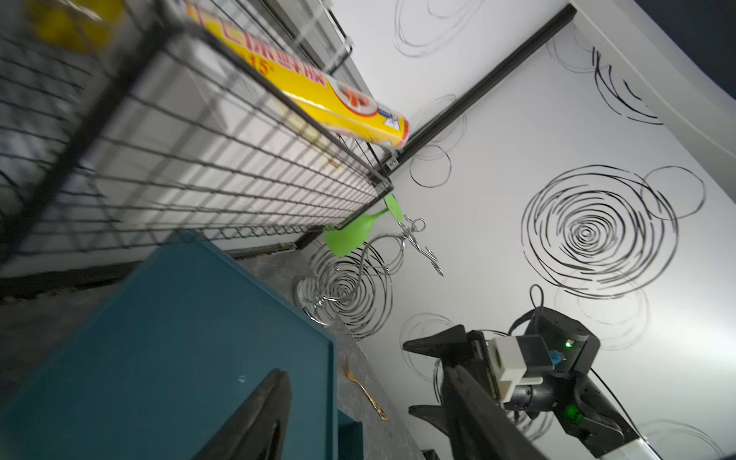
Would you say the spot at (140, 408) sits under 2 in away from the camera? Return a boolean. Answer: False
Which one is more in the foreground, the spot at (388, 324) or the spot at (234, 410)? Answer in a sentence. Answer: Between the spot at (388, 324) and the spot at (234, 410), the lens is nearest to the spot at (234, 410).
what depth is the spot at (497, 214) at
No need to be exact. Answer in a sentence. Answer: The distance between the camera and the spot at (497, 214) comes out to 28 in.
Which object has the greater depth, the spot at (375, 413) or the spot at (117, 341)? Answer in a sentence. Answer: Between the spot at (117, 341) and the spot at (375, 413), the one that lies farther from the camera is the spot at (375, 413).
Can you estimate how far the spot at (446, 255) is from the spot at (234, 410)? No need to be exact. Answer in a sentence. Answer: The distance of the spot at (234, 410) from the spot at (446, 255) is about 26 in.
